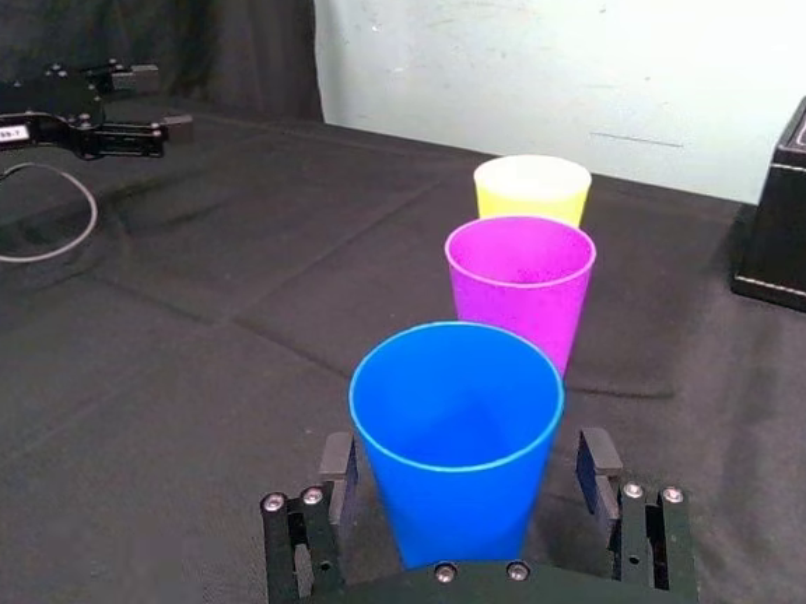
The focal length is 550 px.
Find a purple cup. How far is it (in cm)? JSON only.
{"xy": [521, 269], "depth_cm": 27.5}
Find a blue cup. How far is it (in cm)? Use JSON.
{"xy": [456, 401], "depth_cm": 20.6}
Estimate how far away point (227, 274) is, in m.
0.383
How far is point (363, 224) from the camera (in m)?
0.445
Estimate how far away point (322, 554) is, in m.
0.139
